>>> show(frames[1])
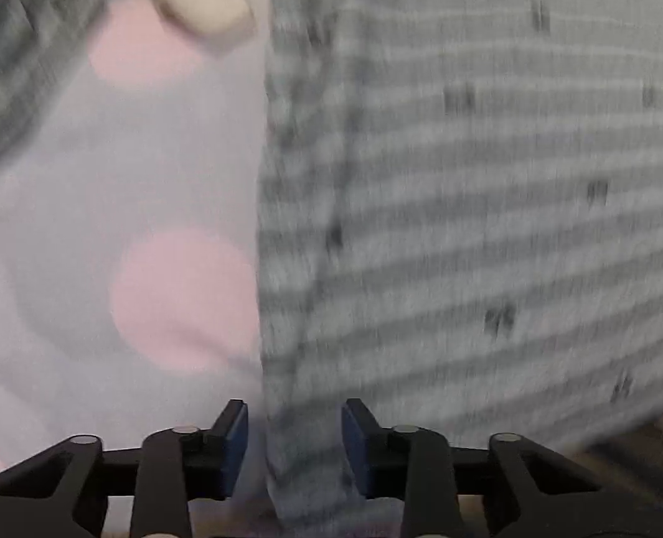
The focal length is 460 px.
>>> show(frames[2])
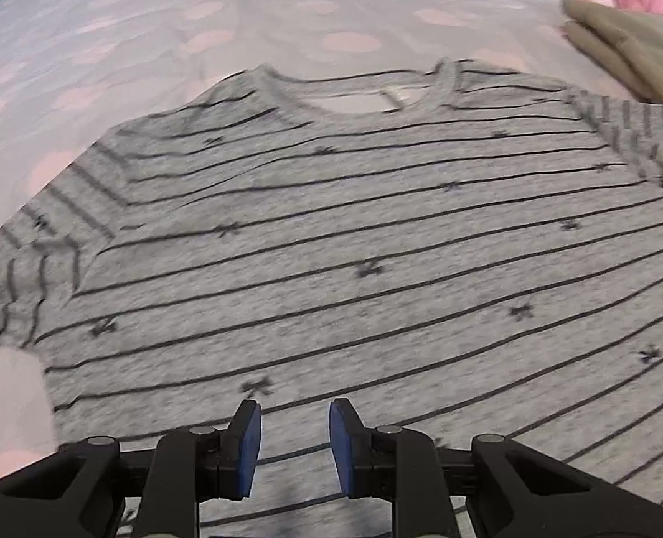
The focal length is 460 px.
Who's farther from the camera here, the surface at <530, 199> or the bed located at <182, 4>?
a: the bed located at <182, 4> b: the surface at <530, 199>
a: the bed located at <182, 4>
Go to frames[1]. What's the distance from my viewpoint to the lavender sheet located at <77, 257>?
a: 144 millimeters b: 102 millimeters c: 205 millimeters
c: 205 millimeters
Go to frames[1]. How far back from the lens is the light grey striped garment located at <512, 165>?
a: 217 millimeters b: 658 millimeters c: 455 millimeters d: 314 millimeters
a: 217 millimeters
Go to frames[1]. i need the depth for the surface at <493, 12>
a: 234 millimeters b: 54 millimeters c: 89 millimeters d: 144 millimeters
a: 234 millimeters
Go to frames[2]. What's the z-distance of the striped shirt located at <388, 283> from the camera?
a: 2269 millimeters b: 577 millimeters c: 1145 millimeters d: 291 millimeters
d: 291 millimeters
